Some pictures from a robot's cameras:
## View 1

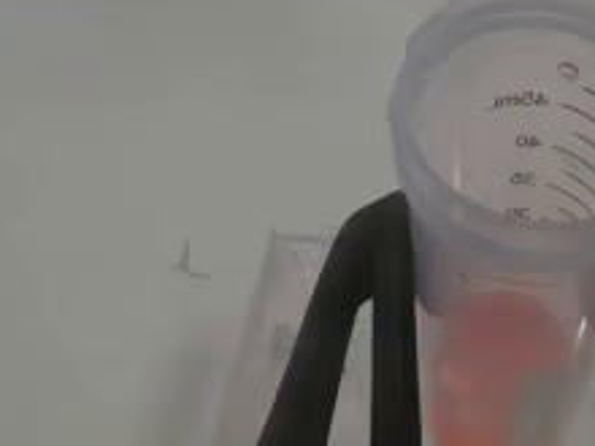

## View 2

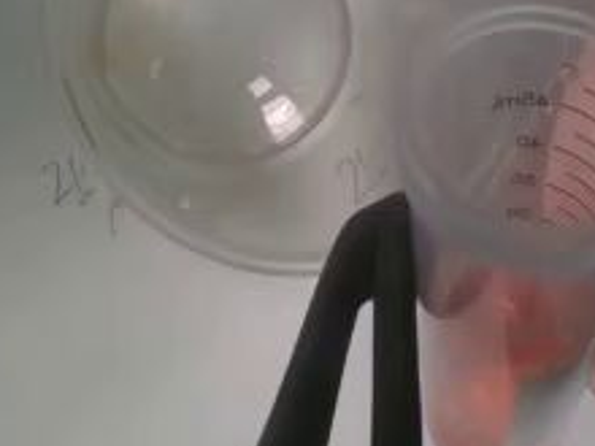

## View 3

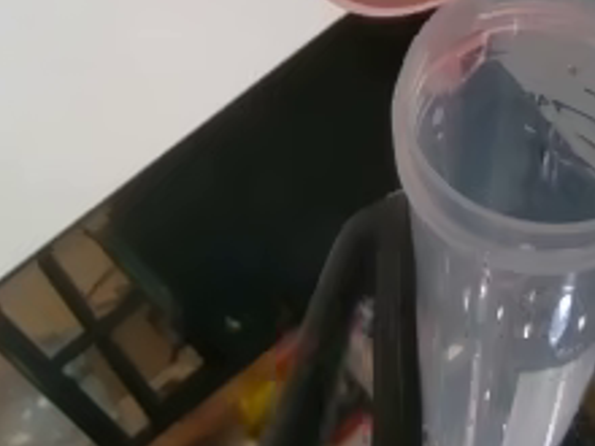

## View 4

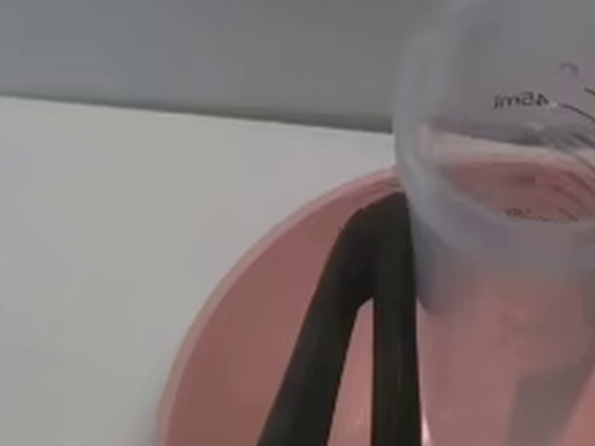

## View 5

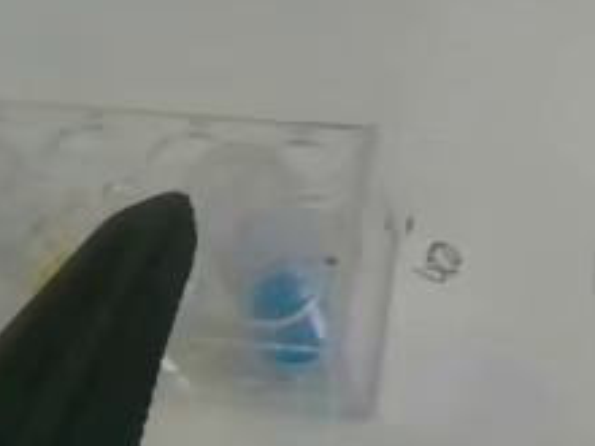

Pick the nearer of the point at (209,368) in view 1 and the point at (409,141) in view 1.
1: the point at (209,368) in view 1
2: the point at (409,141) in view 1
2
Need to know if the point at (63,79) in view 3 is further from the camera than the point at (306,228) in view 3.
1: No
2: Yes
1
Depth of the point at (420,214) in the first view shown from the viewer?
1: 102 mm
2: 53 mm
1
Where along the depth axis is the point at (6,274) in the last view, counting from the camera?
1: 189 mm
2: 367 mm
2
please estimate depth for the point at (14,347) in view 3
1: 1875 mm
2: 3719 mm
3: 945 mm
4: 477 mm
3
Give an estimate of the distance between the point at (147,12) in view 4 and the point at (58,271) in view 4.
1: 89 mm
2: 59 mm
1
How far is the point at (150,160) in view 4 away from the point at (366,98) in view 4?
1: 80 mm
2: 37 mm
1
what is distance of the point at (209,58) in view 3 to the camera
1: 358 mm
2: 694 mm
1
